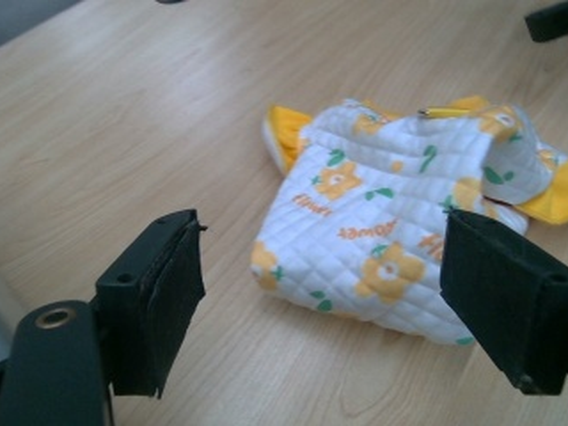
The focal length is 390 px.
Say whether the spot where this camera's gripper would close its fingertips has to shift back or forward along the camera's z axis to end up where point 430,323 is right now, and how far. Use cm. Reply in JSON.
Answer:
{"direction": "forward", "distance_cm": 5.9}

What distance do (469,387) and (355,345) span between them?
5.8 cm

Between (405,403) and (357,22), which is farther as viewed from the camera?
(357,22)

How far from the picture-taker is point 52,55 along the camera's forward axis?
382mm

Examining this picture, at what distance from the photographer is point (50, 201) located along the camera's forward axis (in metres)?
0.279

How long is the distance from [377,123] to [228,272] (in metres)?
0.125

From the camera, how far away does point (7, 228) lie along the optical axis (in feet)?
0.880

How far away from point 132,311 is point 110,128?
28.8 cm

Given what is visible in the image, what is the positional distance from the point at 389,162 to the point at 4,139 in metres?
0.314

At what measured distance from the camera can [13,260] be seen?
10.00 inches

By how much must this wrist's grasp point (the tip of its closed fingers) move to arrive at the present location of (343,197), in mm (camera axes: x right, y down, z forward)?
(24, -16, 100)

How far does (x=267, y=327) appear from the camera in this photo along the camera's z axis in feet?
0.711

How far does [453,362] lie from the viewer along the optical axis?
0.650 ft

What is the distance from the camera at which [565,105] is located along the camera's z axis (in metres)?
0.293

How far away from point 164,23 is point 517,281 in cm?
42.5

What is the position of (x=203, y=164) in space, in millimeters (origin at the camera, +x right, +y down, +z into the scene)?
(-60, -36, 288)

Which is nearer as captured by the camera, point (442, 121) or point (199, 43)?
point (442, 121)

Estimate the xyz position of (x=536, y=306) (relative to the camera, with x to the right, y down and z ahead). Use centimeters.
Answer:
(4.5, 1.7, 6.9)

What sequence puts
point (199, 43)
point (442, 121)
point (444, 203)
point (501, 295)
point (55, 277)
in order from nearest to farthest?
point (501, 295)
point (444, 203)
point (442, 121)
point (55, 277)
point (199, 43)

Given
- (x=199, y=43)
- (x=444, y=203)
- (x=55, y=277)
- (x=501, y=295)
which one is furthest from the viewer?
(x=199, y=43)

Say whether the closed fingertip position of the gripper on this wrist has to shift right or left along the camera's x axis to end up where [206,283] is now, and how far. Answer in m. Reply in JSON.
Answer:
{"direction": "left", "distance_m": 0.056}

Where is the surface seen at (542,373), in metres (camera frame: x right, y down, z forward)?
(0.048, 0.030, 0.071)

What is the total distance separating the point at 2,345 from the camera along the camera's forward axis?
11.8 centimetres

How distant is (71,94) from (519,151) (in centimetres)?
35.4

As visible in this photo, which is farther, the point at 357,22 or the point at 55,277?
the point at 357,22

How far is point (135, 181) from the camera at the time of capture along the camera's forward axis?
0.284m

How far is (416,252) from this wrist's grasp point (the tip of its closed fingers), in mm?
69
